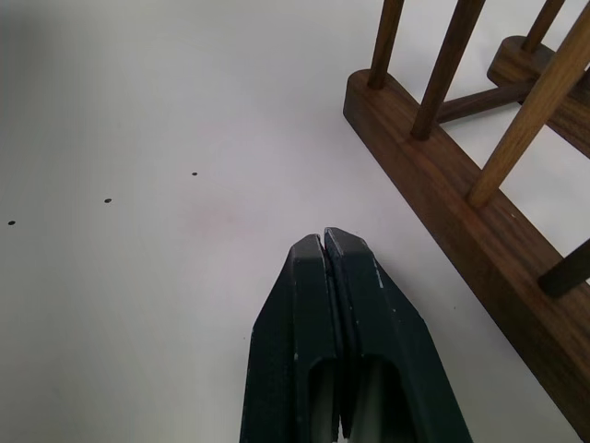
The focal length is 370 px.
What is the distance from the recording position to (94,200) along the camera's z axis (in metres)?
0.15

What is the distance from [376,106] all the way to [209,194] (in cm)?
8.4

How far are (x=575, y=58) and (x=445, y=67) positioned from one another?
4.6 centimetres

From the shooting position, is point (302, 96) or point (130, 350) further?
point (302, 96)

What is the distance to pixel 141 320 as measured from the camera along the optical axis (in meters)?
0.12

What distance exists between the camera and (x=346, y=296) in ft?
0.22

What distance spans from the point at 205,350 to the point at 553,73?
128 millimetres

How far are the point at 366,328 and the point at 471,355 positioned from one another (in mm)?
76

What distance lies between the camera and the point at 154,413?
105 mm

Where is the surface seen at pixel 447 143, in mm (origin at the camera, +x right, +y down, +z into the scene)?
(65, -32, 150)

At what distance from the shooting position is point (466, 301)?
5.04 inches

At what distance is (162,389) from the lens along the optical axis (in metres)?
0.11

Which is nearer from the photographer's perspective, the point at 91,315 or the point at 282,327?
the point at 282,327

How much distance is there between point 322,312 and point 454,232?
87mm

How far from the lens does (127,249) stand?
0.446 feet

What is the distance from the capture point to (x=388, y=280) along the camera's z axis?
0.07 m

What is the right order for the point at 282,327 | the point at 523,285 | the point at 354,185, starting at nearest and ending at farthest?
the point at 282,327, the point at 523,285, the point at 354,185

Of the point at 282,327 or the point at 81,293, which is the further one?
the point at 81,293

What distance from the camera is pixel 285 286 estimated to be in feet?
0.24

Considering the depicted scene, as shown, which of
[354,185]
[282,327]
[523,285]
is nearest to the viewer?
[282,327]

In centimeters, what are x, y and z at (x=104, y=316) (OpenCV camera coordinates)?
(-6.2, 3.2, 12.1)

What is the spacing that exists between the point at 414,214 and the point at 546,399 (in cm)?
7.5

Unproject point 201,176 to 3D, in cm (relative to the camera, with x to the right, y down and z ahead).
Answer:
(-3.8, -1.9, 15.7)
